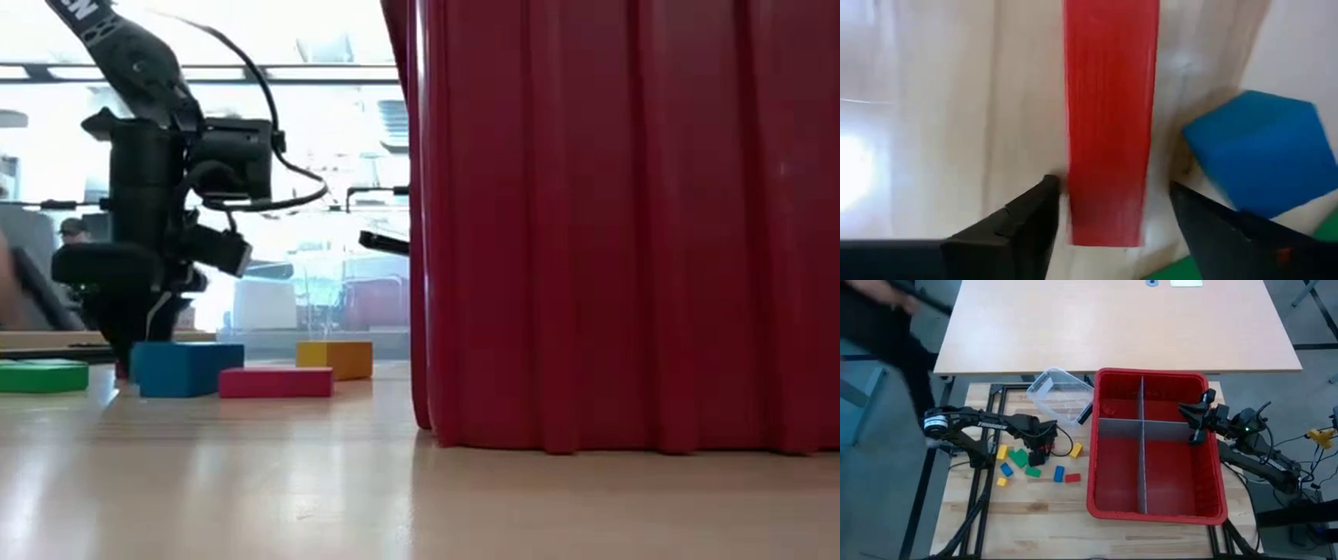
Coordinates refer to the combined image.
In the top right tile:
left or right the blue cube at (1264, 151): right
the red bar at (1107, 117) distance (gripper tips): 3.8 centimetres
